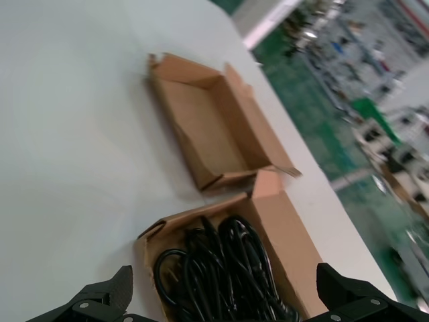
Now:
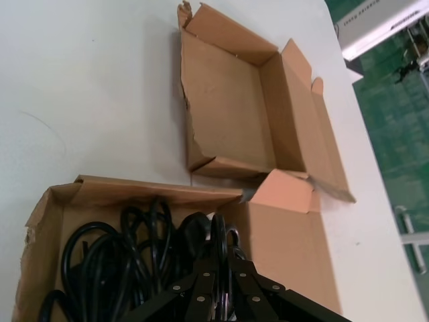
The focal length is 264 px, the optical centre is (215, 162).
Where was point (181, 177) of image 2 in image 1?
[197, 196]
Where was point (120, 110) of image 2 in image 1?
[138, 159]
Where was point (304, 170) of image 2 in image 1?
[271, 163]
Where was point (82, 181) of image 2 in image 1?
[164, 222]
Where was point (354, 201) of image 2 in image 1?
[300, 174]
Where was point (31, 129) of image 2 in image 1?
[91, 196]
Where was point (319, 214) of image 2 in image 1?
[284, 191]
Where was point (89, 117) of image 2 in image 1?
[121, 172]
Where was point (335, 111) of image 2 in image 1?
[264, 107]
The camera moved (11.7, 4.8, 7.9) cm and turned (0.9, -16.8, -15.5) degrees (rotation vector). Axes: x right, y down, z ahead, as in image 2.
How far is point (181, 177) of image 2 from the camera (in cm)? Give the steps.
Same point in image 1: (197, 196)
Lens distortion: small
Corrected for the turn = (197, 196) rotated by (-0.9, 16.8, 15.5) degrees = (265, 205)
Parallax in x = 265 - 181 = 84 px
Pixels from centre = 265 - 215 = 50 px
Depth = (focal length × move right - pixels from centre × move ahead) / parallax = (264 × 11.7 - 50 × 7.9) / 84 = (3088.8 - 395) / 84 = 2693.8 / 84 = 32.1 cm
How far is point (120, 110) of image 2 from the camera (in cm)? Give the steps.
Same point in image 1: (138, 159)
Lens distortion: small
Corrected for the turn = (138, 159) rotated by (-0.9, 16.8, 15.5) degrees = (219, 154)
Parallax in x = 219 - 120 = 99 px
Pixels from centre = 219 - 215 = 4 px
Depth = (focal length × move right - pixels from centre × move ahead) / parallax = (264 × 11.7 - 4 × 7.9) / 99 = (3088.8 - 31.6) / 99 = 3057.2 / 99 = 30.9 cm
